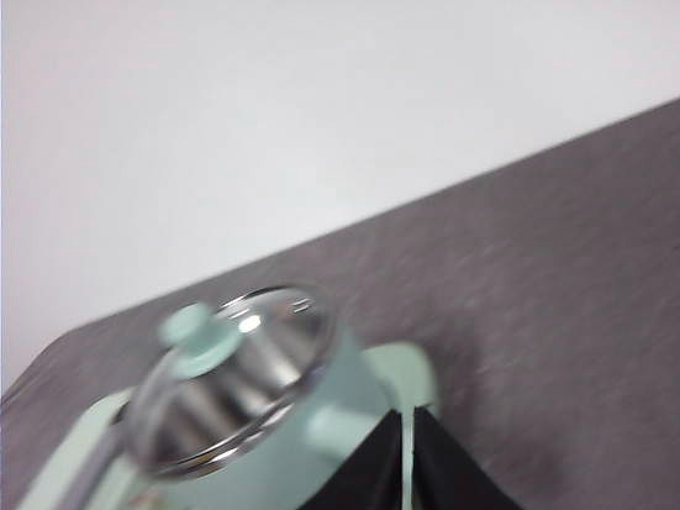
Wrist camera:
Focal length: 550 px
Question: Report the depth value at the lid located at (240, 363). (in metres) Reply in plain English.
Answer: The distance between the lens and the lid located at (240, 363) is 0.336 m.

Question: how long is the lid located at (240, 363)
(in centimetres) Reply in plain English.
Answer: The span of the lid located at (240, 363) along its longest direction is 14.8 cm.

